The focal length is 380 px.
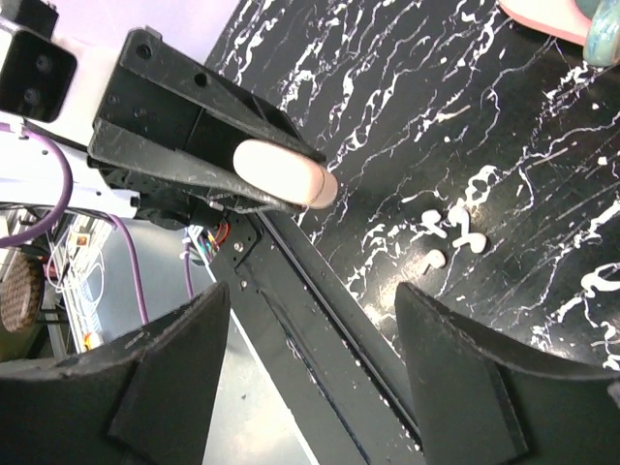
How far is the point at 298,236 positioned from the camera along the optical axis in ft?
1.656

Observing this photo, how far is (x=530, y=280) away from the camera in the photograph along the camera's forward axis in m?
0.334

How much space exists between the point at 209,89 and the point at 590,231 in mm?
315

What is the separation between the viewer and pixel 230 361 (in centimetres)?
54.6

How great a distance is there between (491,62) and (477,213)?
154 mm

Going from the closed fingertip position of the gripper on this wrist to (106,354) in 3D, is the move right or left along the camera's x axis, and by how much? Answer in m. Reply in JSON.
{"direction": "left", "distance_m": 0.041}

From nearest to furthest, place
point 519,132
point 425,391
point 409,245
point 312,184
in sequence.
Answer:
1. point 425,391
2. point 312,184
3. point 519,132
4. point 409,245

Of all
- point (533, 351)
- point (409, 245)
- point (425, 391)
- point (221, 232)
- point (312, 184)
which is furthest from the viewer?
point (221, 232)

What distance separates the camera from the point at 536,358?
0.225 feet

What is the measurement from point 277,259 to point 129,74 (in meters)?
0.334

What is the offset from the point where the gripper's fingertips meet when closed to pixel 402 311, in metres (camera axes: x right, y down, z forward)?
(0.032, 0.006, -0.019)

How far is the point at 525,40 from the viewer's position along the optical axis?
1.183 feet

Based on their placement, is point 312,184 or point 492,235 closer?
point 312,184

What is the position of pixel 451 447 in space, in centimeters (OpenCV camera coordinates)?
(3.1, 4.6, 8.3)

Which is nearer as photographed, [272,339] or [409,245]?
[409,245]

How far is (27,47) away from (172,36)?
55.5 cm

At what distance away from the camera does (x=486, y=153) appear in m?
0.370

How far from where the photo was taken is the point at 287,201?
0.190 meters

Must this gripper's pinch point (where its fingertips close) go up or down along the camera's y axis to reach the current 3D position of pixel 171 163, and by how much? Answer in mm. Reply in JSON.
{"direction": "up", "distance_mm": 61}

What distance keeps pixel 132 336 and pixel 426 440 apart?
82 mm

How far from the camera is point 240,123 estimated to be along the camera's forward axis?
206 mm

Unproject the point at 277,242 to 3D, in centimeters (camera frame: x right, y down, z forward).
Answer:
(-5.0, 0.8, 52.4)

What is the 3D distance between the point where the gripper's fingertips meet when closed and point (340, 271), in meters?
0.309

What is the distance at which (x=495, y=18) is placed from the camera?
1.249ft

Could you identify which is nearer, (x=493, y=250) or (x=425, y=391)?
(x=425, y=391)

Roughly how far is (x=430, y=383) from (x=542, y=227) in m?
0.295

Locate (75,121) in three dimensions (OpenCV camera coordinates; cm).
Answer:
(-13.8, -6.7, 21.8)
